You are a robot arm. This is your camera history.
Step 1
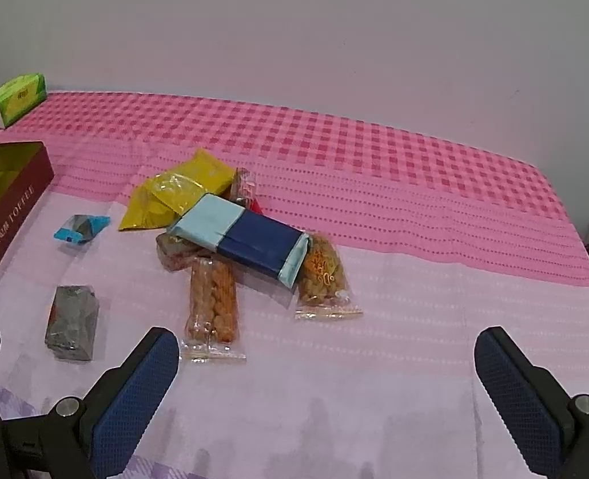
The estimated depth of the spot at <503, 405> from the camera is 7.7 centimetres.
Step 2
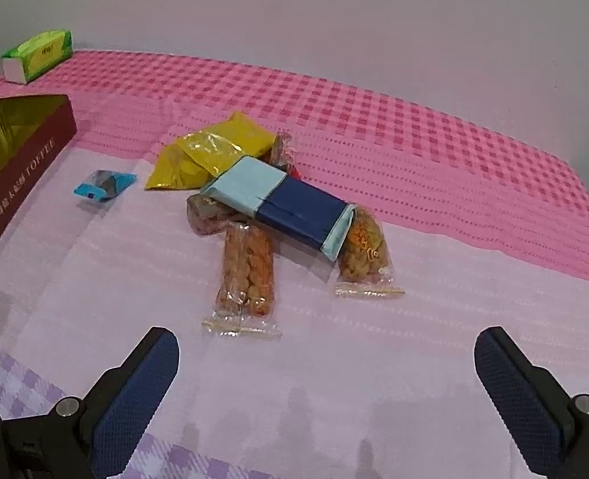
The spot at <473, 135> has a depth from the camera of 47.8 centimetres.
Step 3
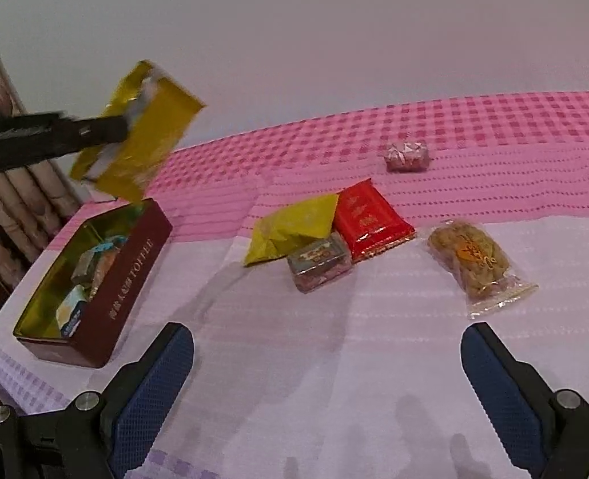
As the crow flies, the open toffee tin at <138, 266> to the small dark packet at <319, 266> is 23.9 centimetres.
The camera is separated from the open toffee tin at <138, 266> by 40.0 centimetres.
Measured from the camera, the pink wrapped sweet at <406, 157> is 36.5 centimetres away.
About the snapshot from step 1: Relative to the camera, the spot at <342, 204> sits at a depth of 40.0 centimetres.
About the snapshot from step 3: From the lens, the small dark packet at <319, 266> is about 28.9 centimetres away.
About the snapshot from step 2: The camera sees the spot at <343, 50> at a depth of 48.8 centimetres.
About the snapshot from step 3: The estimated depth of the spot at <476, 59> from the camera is 41.9 centimetres.
